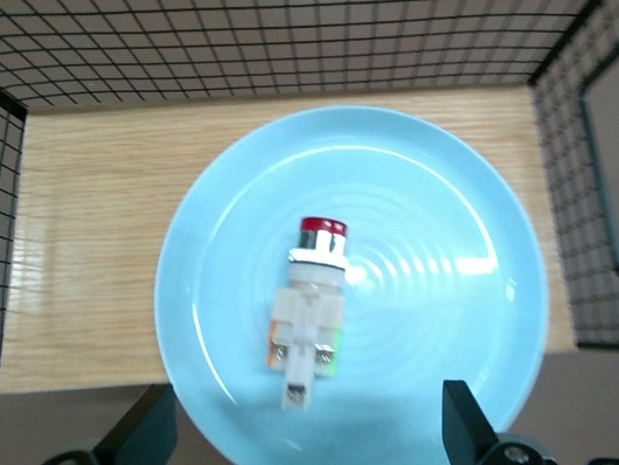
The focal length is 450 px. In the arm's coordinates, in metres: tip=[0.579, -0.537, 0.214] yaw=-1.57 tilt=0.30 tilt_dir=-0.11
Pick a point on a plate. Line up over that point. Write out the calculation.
Plate: pixel (446, 289)
Spot straight below the gripper: (315, 374)
Gap right in the picture ≈ 0.070 m
Gap up in the picture ≈ 0.040 m
Picture right, in the arm's axes = (cos(yaw), sin(yaw)) = (cos(-1.57), sin(-1.57)) = (0.001, -1.000)
Picture up, in the arm's axes = (-sin(yaw), cos(yaw)) = (1.000, 0.001)
Move = gap right · picture right + gap up · picture up = 0.070 · (0.001, -1.000) + 0.040 · (1.000, 0.001) = (0.040, -0.070) m
Goal = tip + move = (0.579, -0.537) + (0.040, -0.070) = (0.619, -0.607) m
Length of the move = √(0.040² + (-0.070)²) = 0.081 m
Lined up already (within 0.02 m)? 0.081 ≥ 0.02, so no
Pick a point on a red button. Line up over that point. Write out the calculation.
Red button: pixel (314, 224)
Spot straight below the gripper: (315, 374)
Gap right in the picture ≈ 0.000 m
Gap up in the picture ≈ 0.073 m
Picture right, in the arm's axes = (cos(yaw), sin(yaw)) = (cos(-1.57), sin(-1.57)) = (0.001, -1.000)
Picture up, in the arm's axes = (-sin(yaw), cos(yaw)) = (1.000, 0.001)
Move = gap right · picture right + gap up · picture up = 0.000 · (0.001, -1.000) + 0.073 · (1.000, 0.001) = (0.073, 0.000) m
Goal = tip + move = (0.579, -0.537) + (0.073, 0.000) = (0.652, -0.537) m
Length of the move = √(0.073² + 0.000²) = 0.073 m
Lined up already (within 0.02 m)? 0.073 ≥ 0.02, so no
